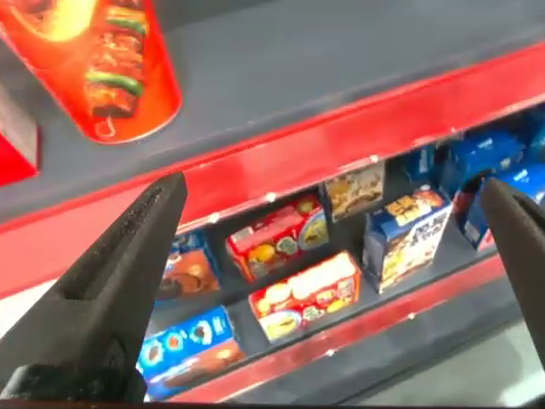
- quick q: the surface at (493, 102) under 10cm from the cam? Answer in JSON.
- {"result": false}
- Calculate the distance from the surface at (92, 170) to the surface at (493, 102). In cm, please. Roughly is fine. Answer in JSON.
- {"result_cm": 25}
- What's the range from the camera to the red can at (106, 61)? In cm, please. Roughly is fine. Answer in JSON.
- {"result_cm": 18}
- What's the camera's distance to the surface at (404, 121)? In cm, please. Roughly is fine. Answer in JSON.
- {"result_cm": 23}
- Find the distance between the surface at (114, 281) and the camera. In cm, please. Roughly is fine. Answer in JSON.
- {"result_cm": 8}
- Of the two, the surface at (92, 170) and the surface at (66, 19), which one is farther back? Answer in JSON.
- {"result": "surface at (92, 170)"}
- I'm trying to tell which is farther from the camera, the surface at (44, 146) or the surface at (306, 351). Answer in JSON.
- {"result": "surface at (306, 351)"}
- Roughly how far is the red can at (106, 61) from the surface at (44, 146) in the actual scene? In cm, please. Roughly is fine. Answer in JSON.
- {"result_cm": 7}
